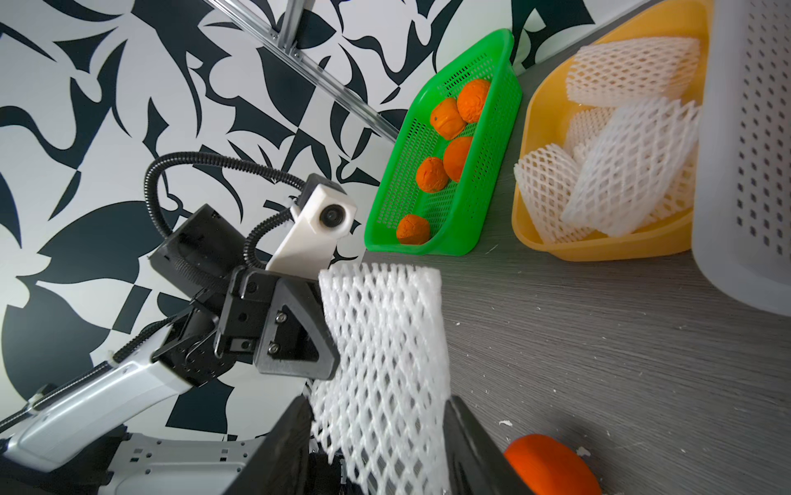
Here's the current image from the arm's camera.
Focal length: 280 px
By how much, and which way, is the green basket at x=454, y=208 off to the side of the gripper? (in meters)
It's 0.095 m to the right.
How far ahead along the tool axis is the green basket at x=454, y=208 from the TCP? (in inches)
It's 11.4 in.
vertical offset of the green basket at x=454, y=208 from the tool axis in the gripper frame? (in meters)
Move the gripper 0.031 m down.
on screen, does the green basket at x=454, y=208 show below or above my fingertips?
In the frame, the green basket at x=454, y=208 is above the fingertips.
